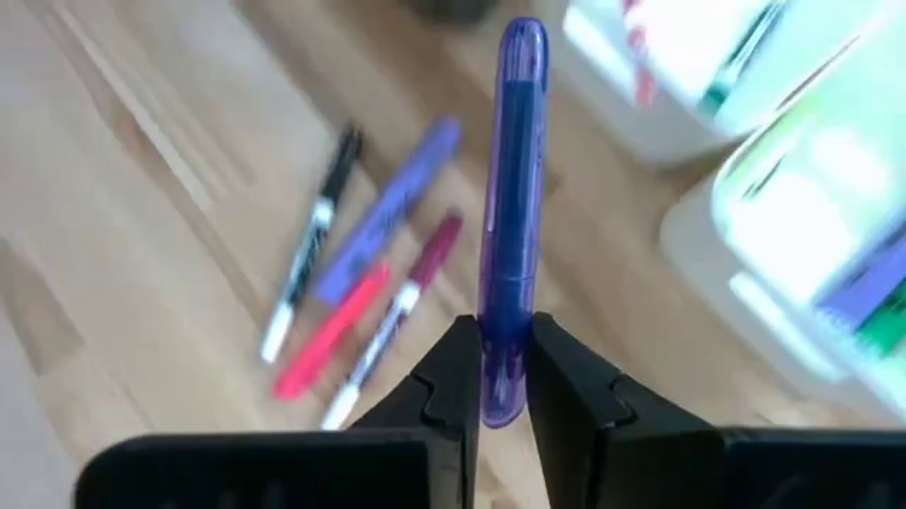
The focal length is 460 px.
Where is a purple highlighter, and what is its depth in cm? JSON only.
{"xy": [520, 101], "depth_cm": 8.9}
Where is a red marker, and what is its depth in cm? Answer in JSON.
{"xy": [300, 373], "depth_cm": 24.2}
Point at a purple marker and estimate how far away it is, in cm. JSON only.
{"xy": [363, 245], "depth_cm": 24.4}
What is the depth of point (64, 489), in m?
0.24
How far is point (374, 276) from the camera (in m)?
0.25
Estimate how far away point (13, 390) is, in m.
0.25
